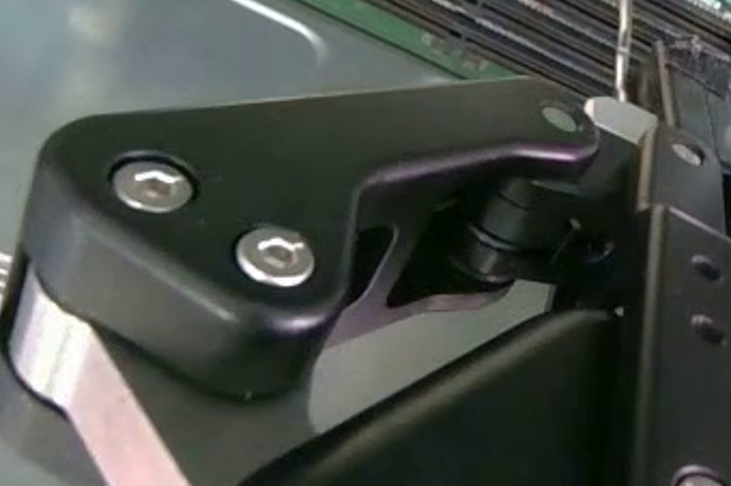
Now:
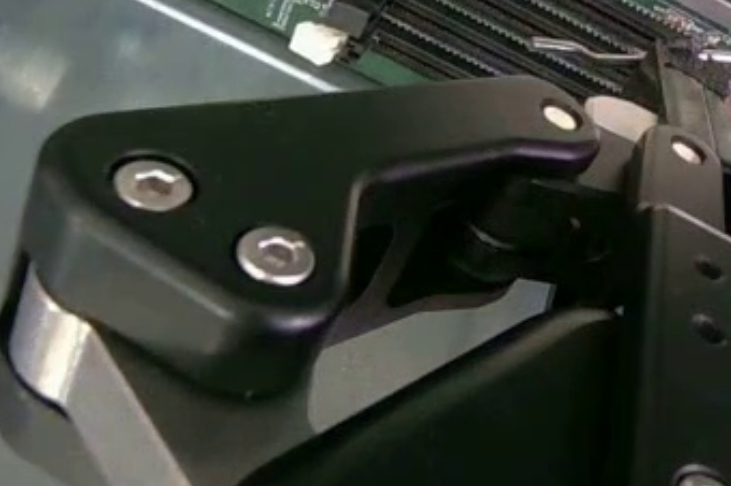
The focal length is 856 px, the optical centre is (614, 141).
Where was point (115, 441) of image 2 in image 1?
on the gripper
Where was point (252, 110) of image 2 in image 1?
on the gripper
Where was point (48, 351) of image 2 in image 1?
on the gripper
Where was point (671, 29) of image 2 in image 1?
out of view
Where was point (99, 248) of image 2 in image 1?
on the gripper
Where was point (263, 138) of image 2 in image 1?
on the gripper
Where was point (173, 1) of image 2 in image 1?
out of view
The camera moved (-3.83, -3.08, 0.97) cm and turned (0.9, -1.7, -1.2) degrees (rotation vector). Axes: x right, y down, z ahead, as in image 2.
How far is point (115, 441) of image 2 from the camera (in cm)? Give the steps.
Same point in image 1: it moves with the camera, so can't triangulate
Depth by eye: about 7.1 cm
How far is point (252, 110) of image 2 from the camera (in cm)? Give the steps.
Same point in image 1: it moves with the camera, so can't triangulate
Depth by eye: about 8.9 cm
